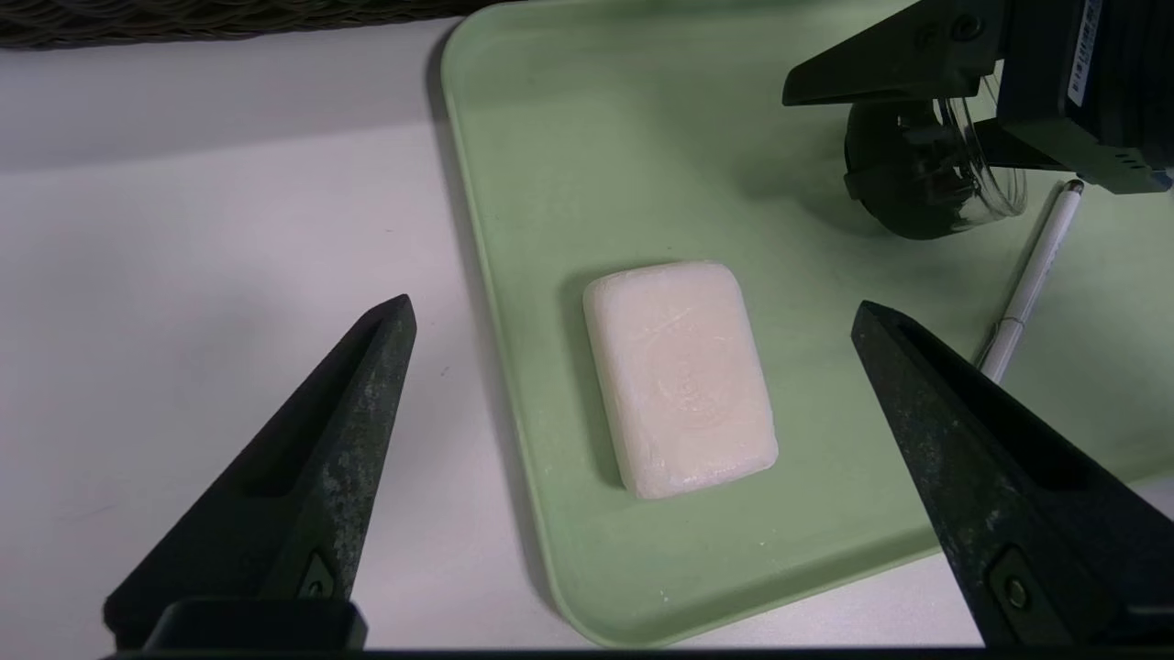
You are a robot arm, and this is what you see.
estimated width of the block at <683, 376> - 63mm
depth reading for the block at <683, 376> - 221mm
